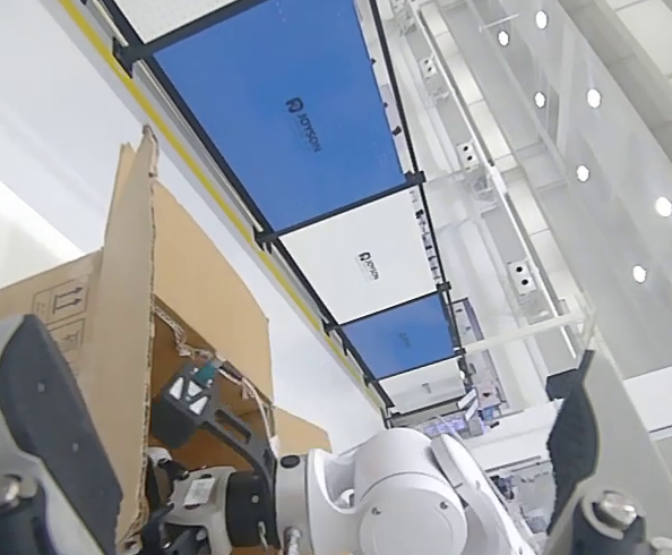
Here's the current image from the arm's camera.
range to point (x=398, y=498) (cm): 34
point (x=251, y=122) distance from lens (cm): 283
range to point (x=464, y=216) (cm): 669
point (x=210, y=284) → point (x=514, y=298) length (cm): 632
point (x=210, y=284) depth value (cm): 55
